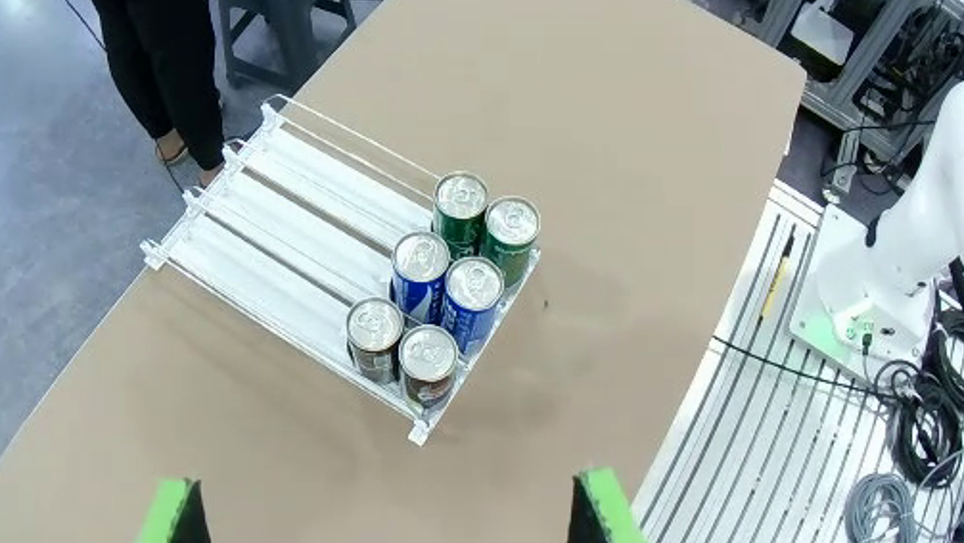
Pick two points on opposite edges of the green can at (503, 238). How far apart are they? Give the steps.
Actual size: about 4.4 cm
Edge pixels: (486, 232), (531, 248)
Apparent size = sqrt((531 - 486)^2 + (248 - 232)^2) = 48 px
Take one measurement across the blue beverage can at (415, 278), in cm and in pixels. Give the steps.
Actual size: about 4.4 cm
Edge pixels: (393, 278), (443, 278)
Apparent size = 443 - 393 = 50 px
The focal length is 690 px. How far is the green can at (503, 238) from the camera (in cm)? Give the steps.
Distance from the camera = focal length * actual size / apparent size = 690 * 4.4 / 48 = 63.3 cm
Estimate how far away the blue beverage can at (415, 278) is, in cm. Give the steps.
Distance from the camera = focal length * actual size / apparent size = 690 * 4.4 / 50 = 60.7 cm
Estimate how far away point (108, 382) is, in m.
0.716
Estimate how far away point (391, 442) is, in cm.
68.9
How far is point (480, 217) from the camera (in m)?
0.641
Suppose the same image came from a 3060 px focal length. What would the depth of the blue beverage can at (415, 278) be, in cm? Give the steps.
Distance from the camera = focal length * actual size / apparent size = 3060 * 4.4 / 50 = 269.3 cm
